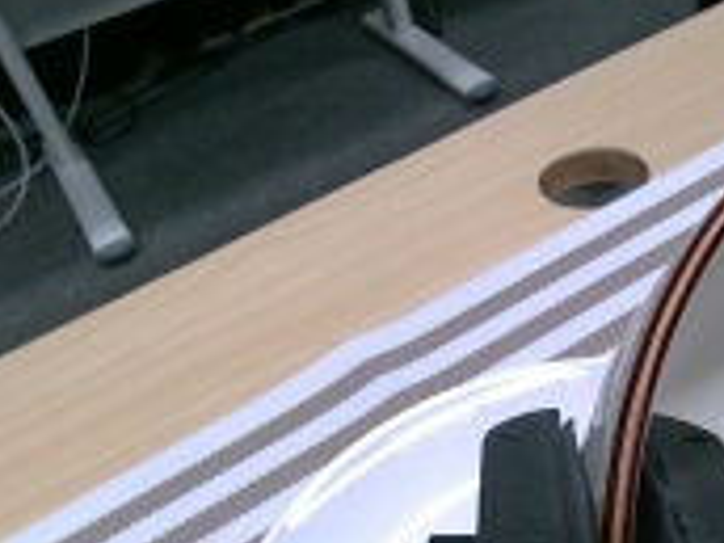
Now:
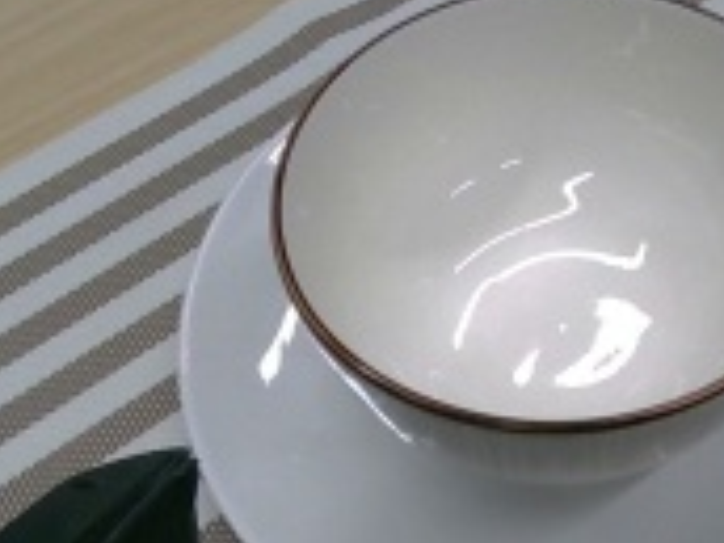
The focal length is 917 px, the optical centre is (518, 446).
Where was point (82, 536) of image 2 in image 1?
on the gripper
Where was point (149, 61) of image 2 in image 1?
[217, 399]
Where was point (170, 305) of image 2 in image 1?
out of view
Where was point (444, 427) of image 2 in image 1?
out of view
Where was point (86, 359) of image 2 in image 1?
out of view
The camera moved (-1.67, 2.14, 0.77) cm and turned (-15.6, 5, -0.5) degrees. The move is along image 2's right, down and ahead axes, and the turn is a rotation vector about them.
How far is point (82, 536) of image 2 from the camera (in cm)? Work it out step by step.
In image 1: it moves with the camera, so can't triangulate
Estimated depth ~ 7.6 cm
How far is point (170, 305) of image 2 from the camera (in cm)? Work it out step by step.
In image 1: out of view, so can't triangulate
Estimated depth ~ 26.3 cm
